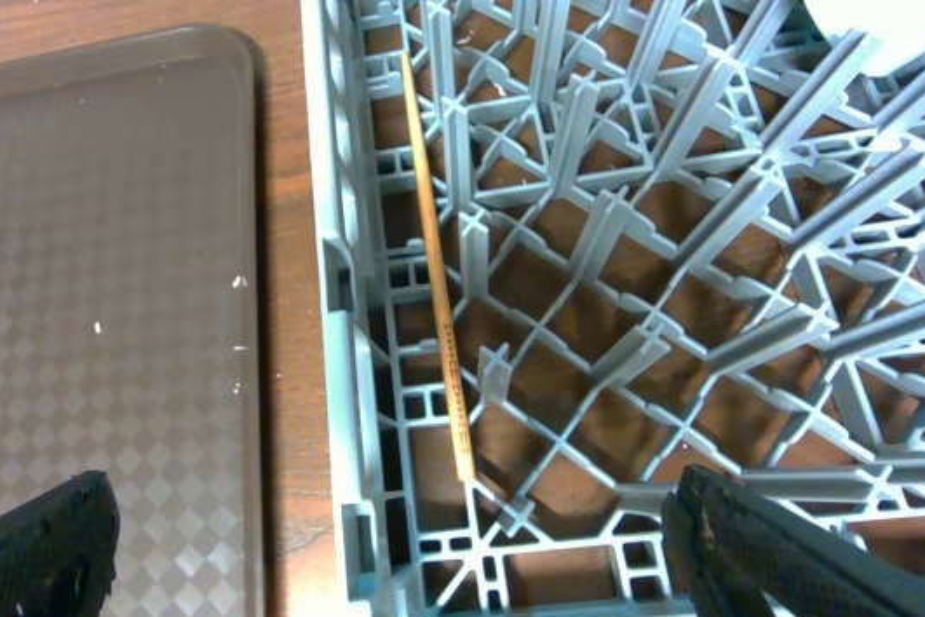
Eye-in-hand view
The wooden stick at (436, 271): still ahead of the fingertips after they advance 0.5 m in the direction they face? no
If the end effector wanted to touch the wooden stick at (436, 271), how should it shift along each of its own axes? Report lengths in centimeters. 2.5 cm right, 2.8 cm down and 19.3 cm forward
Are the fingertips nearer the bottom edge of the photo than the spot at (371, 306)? yes
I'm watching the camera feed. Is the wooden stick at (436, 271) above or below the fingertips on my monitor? above
